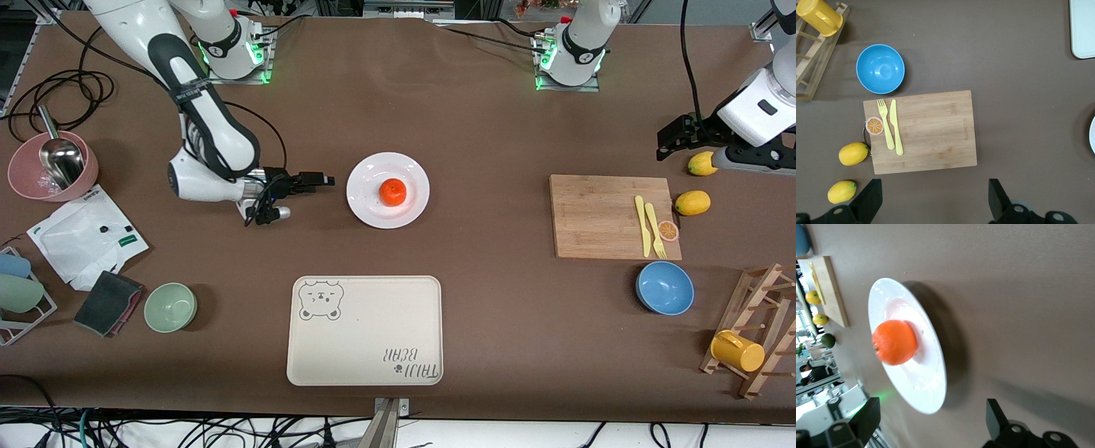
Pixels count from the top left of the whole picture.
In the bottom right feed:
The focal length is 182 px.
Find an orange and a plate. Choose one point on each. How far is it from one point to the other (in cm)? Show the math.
Orange: pixel (894, 342), depth ≈ 25.6 cm
Plate: pixel (932, 385), depth ≈ 26.2 cm
Gap across the image ≈ 8.2 cm
Depth gap = 26.2 - 25.6 = 0.6 cm
Straight-line distance = √(gap across the image² + depth gap²) = √(8.2² + 0.6²) = 8.2 cm
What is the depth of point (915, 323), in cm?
26.4
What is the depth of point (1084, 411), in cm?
13.8
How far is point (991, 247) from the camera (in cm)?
15.2
